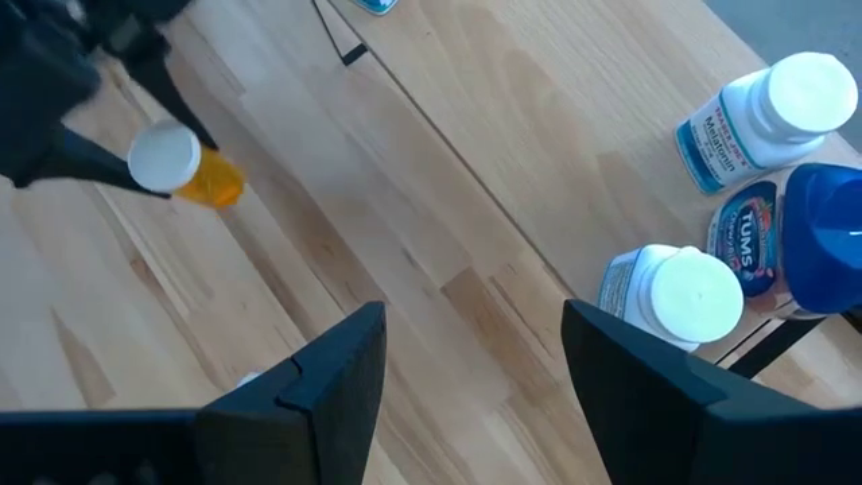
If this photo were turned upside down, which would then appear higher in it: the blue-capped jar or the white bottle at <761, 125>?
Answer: The blue-capped jar
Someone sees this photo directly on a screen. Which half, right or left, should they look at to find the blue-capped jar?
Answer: Right
